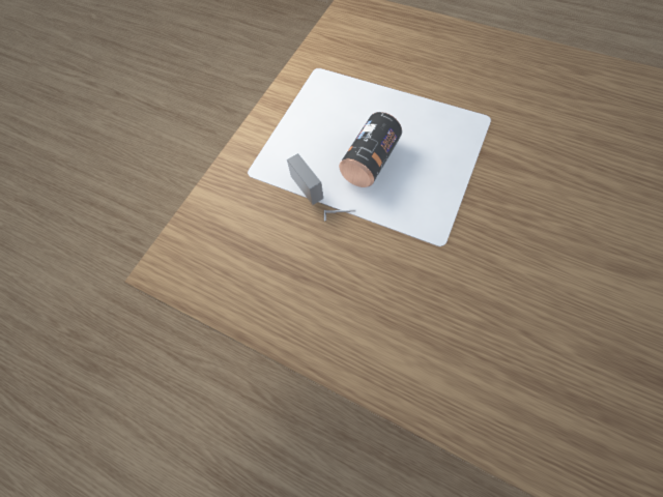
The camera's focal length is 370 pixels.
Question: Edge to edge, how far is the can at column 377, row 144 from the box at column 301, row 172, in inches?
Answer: 1.8 inches

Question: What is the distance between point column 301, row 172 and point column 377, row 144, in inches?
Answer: 5.2 inches

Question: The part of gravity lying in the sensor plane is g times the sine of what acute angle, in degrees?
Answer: 25 degrees

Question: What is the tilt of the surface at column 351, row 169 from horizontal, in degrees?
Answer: 89 degrees

